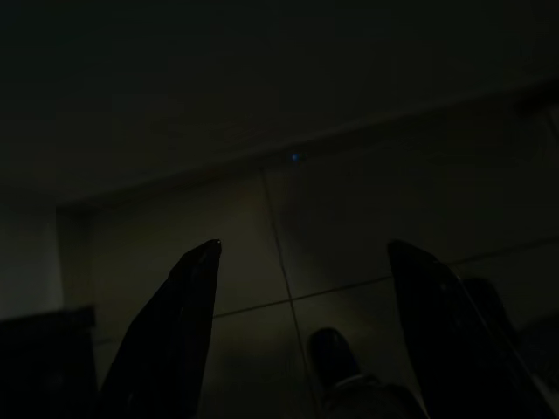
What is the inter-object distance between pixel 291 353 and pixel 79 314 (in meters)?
0.41

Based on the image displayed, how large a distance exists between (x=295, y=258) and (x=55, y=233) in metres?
0.46

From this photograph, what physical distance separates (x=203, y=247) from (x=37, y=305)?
63.6cm

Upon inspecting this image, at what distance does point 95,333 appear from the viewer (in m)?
0.69

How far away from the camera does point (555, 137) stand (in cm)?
73.2

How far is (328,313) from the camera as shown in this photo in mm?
651

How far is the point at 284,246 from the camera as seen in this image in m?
0.69

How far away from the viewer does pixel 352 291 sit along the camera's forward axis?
0.65 meters

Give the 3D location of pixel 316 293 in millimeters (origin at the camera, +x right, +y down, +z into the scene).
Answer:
(69, 160, 661)

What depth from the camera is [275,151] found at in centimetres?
64.8

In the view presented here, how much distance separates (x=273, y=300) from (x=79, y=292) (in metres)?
0.38

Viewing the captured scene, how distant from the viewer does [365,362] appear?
628 mm

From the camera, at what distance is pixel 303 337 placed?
648mm

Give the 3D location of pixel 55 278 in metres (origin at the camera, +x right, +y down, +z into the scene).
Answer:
(-0.411, 0.126, 0.630)

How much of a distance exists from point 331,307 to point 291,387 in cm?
16.2

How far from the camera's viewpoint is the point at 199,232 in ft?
2.33

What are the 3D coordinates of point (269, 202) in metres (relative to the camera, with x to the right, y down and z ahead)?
(-0.021, -0.013, 0.706)

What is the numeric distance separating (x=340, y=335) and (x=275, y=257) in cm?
18.9
